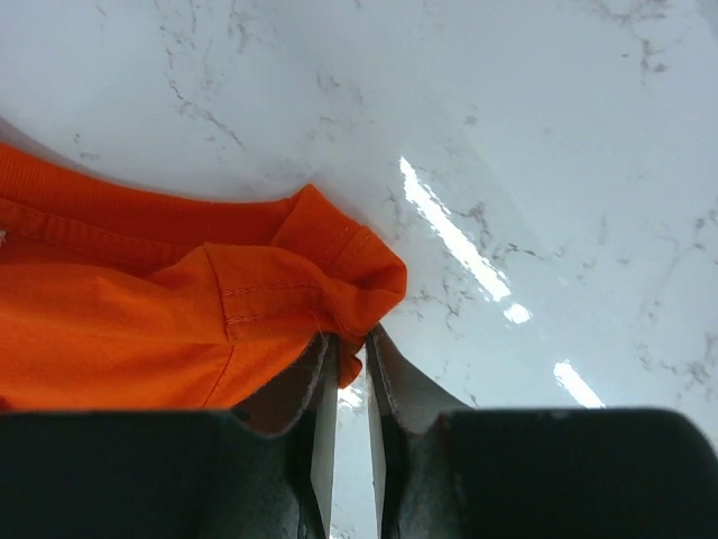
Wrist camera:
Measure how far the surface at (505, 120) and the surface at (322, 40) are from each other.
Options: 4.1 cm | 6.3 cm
6.3 cm
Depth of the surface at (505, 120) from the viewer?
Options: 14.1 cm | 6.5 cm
14.1 cm
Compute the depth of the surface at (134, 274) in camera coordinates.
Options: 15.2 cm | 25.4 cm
15.2 cm
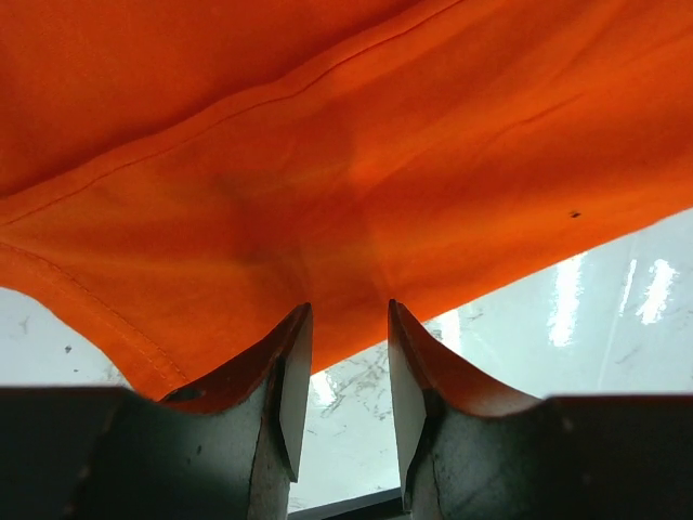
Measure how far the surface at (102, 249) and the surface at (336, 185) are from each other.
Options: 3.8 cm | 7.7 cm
7.7 cm
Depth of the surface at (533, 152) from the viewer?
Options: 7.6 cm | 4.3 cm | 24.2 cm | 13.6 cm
13.6 cm
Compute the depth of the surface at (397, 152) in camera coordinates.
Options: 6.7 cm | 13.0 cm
13.0 cm
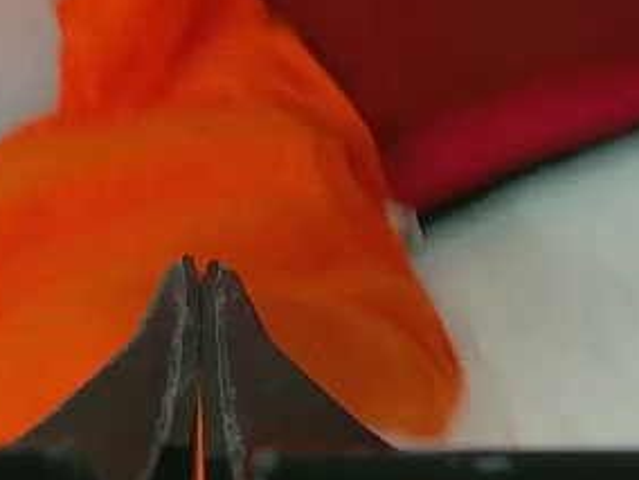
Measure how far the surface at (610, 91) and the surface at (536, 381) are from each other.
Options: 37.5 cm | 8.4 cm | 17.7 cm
17.7 cm
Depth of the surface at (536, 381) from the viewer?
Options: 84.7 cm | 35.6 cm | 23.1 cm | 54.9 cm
54.9 cm
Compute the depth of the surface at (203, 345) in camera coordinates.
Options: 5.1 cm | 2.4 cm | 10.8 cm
10.8 cm
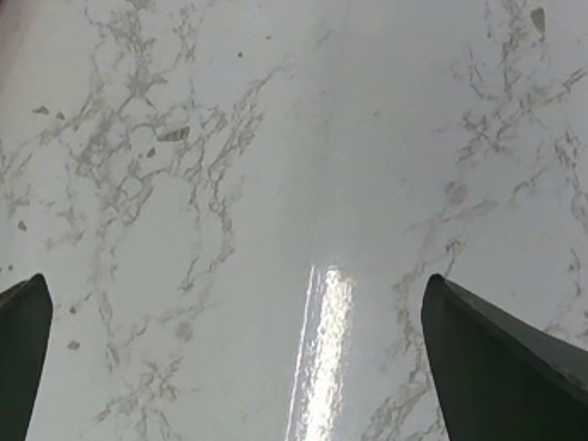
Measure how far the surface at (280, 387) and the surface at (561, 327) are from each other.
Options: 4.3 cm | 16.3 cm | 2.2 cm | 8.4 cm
16.3 cm
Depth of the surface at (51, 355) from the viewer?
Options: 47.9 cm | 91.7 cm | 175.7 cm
47.9 cm
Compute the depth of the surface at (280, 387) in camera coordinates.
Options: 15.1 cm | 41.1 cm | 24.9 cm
41.1 cm
